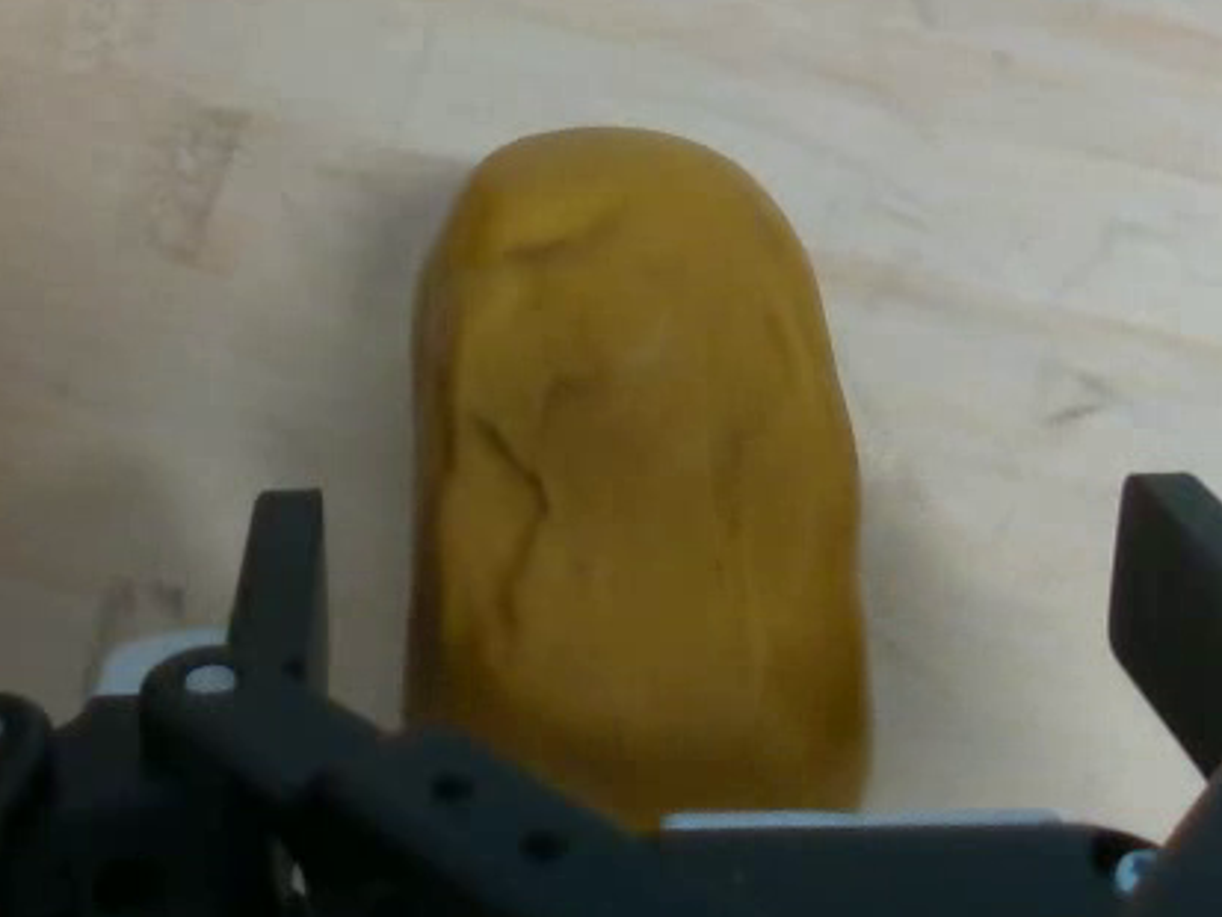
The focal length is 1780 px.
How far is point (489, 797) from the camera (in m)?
0.113
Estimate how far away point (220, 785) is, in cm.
12.8
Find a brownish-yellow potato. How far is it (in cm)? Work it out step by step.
Pixel: (640, 465)
Edges: (415, 479), (859, 479)
Span in the image = 859 - 415 = 444 px
Physical span ≈ 4.6 cm
Distance = focal length × physical span / span in the image = 1780 × 4.6 / 444 = 18.4 cm
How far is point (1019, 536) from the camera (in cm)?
23.4
